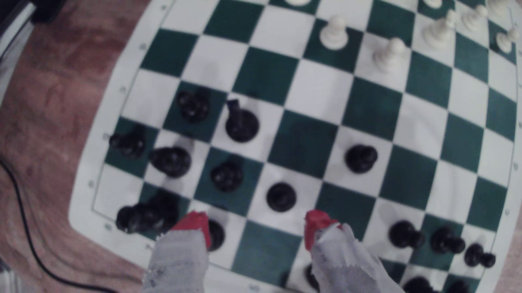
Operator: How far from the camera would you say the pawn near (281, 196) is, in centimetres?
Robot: Approx. 18.0 centimetres.
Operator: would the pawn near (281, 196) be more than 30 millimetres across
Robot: No.
